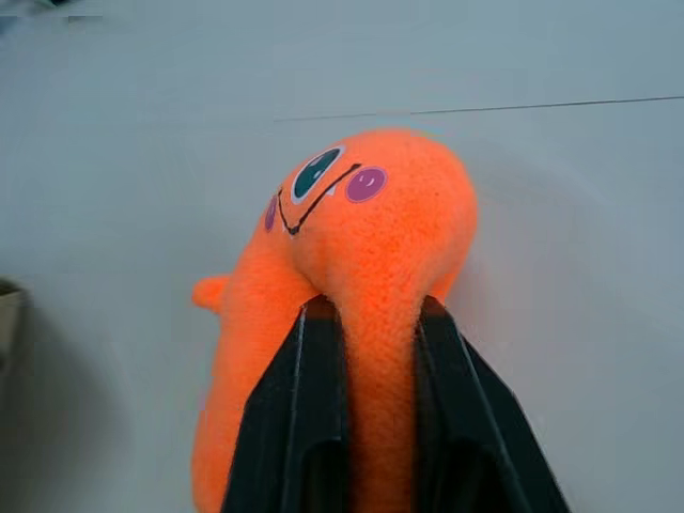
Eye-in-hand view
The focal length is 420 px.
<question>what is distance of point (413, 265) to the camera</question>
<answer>84 mm</answer>
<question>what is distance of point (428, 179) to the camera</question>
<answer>94 mm</answer>
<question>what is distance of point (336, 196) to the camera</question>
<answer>100 mm</answer>
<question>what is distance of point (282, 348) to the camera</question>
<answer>72 mm</answer>
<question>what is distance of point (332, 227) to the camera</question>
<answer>95 mm</answer>
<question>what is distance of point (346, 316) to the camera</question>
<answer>81 mm</answer>
